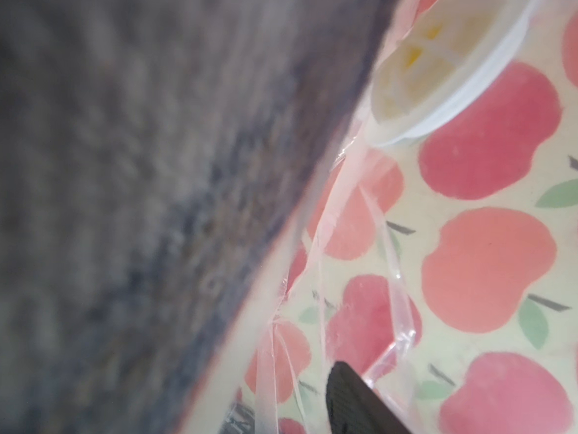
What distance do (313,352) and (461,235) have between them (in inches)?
12.50

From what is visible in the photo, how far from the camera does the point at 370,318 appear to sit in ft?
2.058

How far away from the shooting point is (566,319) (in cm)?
55.6

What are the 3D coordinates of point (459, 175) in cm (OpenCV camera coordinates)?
(24.1, -6.0, 55.0)

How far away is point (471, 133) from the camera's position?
537 millimetres

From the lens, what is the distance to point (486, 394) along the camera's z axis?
0.603m

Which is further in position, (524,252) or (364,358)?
(364,358)

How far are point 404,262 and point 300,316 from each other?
0.676 feet

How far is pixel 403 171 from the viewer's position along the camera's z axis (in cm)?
56.7

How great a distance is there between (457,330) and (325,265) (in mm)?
211

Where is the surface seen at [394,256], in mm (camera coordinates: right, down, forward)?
(163, 58, 596)

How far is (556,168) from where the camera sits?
20.58 inches

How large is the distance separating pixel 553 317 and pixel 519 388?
0.114 m

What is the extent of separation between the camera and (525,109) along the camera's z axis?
1.694 ft

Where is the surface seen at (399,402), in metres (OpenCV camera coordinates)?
(0.178, 0.293, 0.643)

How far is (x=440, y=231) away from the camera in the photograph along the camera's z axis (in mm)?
572

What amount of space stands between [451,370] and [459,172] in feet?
0.965

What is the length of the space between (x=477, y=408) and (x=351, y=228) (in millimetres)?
315

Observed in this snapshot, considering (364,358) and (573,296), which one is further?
(364,358)

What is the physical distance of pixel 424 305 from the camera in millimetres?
600
